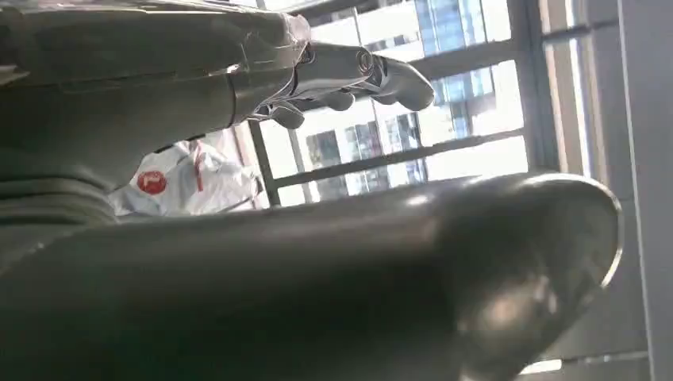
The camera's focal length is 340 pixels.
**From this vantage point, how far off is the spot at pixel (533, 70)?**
2.32 metres

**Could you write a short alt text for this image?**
Close-up of a dark robot hand reaching out near a sunlit window.

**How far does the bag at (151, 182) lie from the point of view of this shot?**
0.22 metres

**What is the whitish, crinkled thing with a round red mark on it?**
It looks like a plastic bag

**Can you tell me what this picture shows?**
A dark robotic hand is seen very close up, with its fingers stretched out in front of bright windows that look onto buildings.

